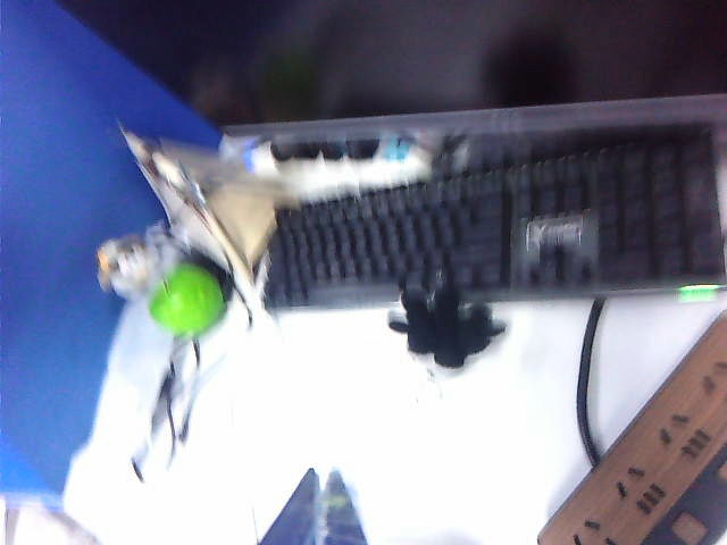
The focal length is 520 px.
- fingers to the keyboard at (x=489, y=233) forward along the gripper's axis (inches): 12.7
- the keyboard at (x=489, y=233) side relative to gripper (left/right): right
